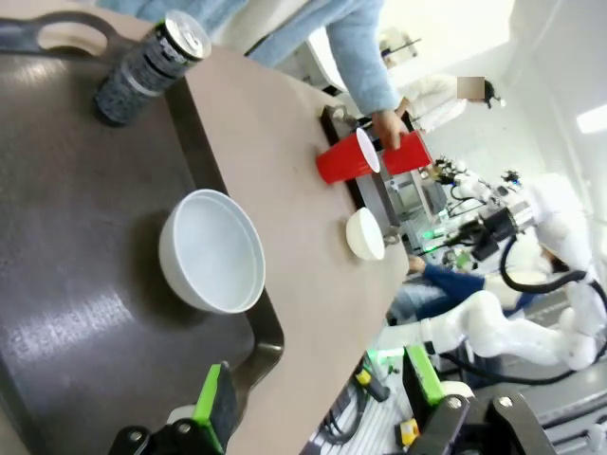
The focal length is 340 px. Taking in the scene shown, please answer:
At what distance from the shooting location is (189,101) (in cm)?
35.6

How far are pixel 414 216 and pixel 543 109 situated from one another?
6.933ft

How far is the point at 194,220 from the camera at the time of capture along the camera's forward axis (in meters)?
0.321

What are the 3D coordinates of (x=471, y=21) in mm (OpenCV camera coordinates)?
(1756, -2203, 2802)

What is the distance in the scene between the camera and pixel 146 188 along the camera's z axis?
0.299m

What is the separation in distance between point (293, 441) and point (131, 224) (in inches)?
11.81

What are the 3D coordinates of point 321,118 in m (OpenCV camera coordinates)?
(0.047, -0.286, 0.834)

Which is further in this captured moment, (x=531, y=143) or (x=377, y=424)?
(x=531, y=143)

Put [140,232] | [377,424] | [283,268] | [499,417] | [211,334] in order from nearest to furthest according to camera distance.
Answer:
1. [499,417]
2. [140,232]
3. [211,334]
4. [283,268]
5. [377,424]

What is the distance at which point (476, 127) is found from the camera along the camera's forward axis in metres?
3.665

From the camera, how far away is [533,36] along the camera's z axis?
2385mm

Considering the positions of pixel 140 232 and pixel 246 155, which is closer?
pixel 140 232

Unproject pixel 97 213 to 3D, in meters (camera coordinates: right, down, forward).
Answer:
(-0.167, -0.015, 0.244)

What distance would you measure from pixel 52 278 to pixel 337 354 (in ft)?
1.396

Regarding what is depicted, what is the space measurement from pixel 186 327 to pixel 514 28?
12.685ft

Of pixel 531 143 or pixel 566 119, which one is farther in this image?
pixel 531 143

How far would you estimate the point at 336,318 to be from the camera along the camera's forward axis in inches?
21.88

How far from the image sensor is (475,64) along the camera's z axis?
3.177m

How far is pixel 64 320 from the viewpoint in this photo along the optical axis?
0.194 metres

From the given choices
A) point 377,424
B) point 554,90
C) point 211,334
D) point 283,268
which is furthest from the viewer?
point 554,90

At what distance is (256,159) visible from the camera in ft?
1.630

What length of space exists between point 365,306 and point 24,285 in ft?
1.997

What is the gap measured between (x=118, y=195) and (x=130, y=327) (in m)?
0.113
